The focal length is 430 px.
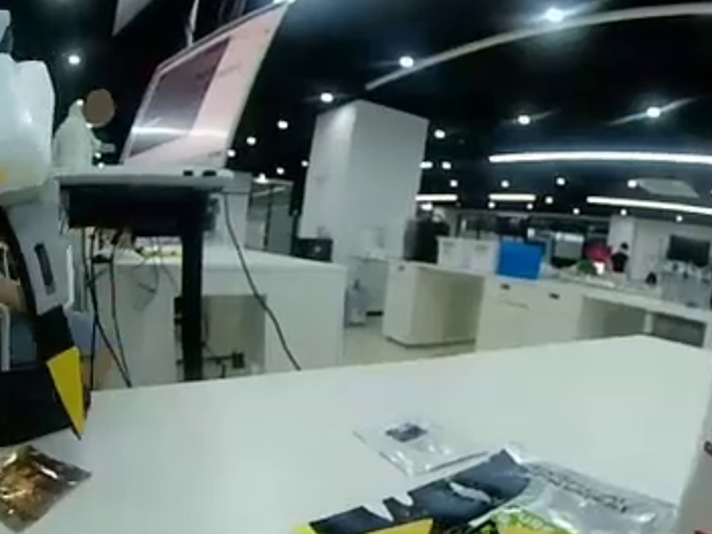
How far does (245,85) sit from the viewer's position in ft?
1.541

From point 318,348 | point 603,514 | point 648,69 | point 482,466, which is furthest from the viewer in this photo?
point 648,69

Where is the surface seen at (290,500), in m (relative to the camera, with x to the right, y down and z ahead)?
(-0.039, 0.116, 0.196)

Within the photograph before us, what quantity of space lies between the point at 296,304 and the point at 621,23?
2884 mm

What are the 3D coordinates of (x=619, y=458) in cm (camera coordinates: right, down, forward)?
(18.2, 13.2, 23.7)

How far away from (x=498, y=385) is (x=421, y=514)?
0.254 meters

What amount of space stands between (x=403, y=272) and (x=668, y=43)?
2.901 metres

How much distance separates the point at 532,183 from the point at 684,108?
7.093 ft

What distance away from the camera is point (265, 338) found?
1911mm

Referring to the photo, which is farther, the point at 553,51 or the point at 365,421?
the point at 553,51

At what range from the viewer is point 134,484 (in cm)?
19.3

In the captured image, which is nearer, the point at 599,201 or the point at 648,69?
the point at 648,69

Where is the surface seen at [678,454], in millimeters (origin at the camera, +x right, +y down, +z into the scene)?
(243, 139, 236)

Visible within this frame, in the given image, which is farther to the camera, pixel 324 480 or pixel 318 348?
pixel 318 348

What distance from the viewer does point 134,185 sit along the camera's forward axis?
39.6 centimetres

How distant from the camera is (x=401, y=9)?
3.005 m

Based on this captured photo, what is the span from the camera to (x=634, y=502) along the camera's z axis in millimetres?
178

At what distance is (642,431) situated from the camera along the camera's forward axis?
0.284m

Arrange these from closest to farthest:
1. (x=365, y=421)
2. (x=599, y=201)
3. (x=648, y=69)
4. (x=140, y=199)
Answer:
(x=365, y=421) → (x=140, y=199) → (x=648, y=69) → (x=599, y=201)

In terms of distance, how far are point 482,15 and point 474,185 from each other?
2642 millimetres

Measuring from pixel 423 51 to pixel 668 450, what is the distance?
4.026 meters

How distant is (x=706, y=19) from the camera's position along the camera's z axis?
175.8 centimetres

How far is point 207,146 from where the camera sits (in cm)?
47.9
